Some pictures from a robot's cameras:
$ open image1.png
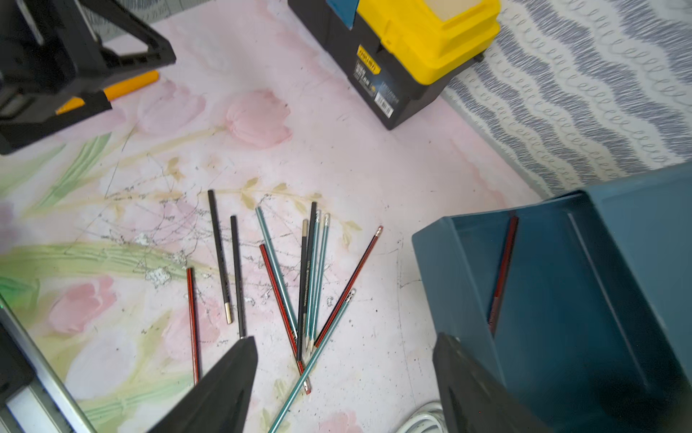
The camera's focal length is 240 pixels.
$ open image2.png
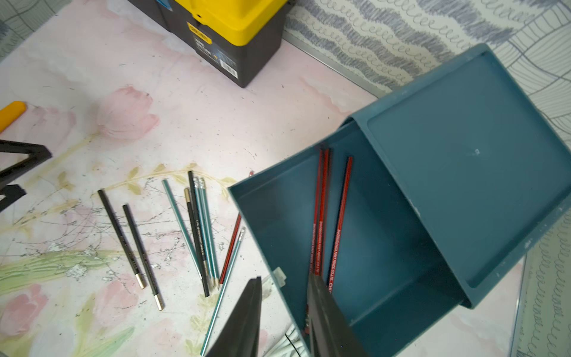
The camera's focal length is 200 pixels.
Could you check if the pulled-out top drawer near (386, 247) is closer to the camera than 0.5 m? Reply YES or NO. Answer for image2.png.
YES.

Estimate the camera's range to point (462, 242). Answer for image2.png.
0.179 m.

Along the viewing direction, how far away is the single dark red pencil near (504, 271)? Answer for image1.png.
0.241 m.

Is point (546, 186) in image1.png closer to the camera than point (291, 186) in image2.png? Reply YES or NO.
NO.

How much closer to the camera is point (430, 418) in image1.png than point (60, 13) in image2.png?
0.103 m.

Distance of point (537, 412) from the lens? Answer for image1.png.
0.212 m.

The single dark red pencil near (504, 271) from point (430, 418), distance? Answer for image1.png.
0.213 m.

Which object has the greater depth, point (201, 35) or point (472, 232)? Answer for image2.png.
Point (201, 35).

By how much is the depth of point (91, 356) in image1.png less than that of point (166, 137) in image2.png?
0.113 m.

